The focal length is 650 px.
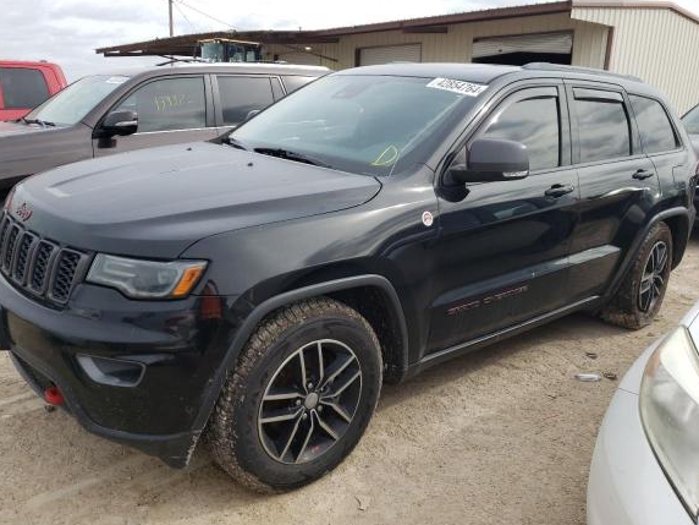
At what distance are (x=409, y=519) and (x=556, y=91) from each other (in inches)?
96.9

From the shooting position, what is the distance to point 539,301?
3639 mm

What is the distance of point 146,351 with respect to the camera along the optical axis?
217 centimetres

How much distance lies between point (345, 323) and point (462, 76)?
1601 millimetres

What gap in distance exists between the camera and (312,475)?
2691 millimetres

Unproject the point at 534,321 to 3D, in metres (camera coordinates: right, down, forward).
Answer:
(1.06, 0.34, 3.71)

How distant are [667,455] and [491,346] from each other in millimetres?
2654

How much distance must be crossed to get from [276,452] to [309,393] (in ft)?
0.86

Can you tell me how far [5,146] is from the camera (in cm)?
482

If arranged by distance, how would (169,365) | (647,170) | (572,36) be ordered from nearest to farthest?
1. (169,365)
2. (647,170)
3. (572,36)

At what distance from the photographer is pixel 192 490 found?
2697 mm

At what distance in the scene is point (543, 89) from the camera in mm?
3598

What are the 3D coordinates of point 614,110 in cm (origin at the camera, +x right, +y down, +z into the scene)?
(169, -97, 416)

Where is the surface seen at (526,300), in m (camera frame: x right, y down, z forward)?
(0.96, 0.21, 3.52)

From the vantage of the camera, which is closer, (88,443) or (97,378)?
(97,378)

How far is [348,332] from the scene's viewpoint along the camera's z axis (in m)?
2.64

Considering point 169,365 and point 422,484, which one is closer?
point 169,365

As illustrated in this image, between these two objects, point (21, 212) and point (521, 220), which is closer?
point (21, 212)

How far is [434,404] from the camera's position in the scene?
3.47m

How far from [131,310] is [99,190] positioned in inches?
28.7

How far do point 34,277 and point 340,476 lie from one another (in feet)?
4.90

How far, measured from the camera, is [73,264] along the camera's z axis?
2323 mm

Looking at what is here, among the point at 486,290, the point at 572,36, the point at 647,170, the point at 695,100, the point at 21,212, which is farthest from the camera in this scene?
the point at 695,100
